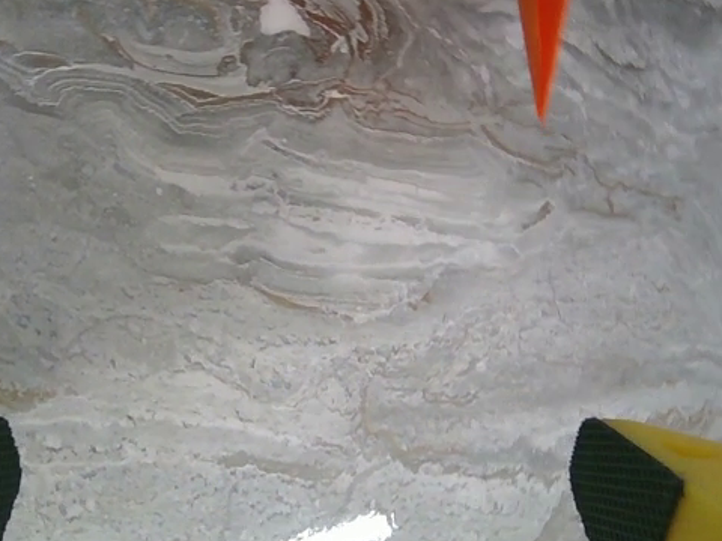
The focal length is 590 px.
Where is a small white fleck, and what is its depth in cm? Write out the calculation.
Pixel: (282, 14)
Endpoints: (259, 14), (300, 16)
Apparent size = √((300 - 259)² + (16 - 14)²) = 41 px
Actual size ≈ 1.7 cm
Distance from the camera = focal length × actual size / apparent size = 590 × 1.7 / 41 = 24.5 cm
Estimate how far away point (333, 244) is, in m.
0.23
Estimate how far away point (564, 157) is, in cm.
29.2
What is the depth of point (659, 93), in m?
0.33
